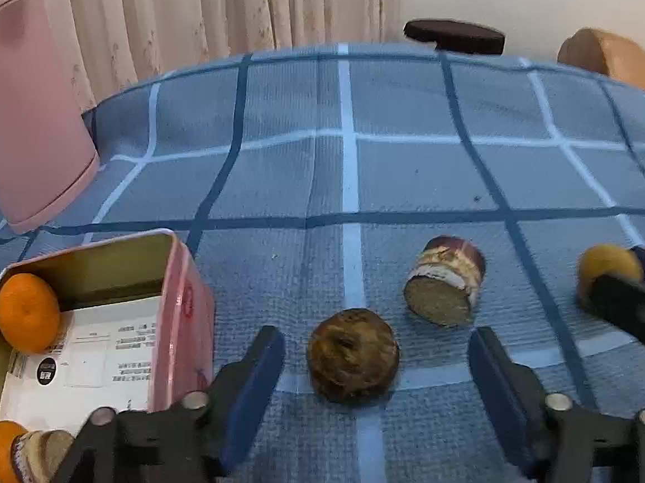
what sideways direction should the small yellow-brown fruit located at 604,257 move in to be centred in the image horizontally?
[1] left [2] right
-> 1
width of the dark brown mottled round fruit located at 353,348 less than 3 in?
[1] Yes [2] No
-> 1
Horizontally in the image, is the dark brown mottled round fruit located at 353,348 on the left or the right of the small yellow-brown fruit located at 604,257?
[1] left [2] right
-> 1
Measured from the small yellow-brown fruit located at 604,257, is the dark brown mottled round fruit located at 353,348 up or down in the camera frame?
[1] down [2] up
-> 1
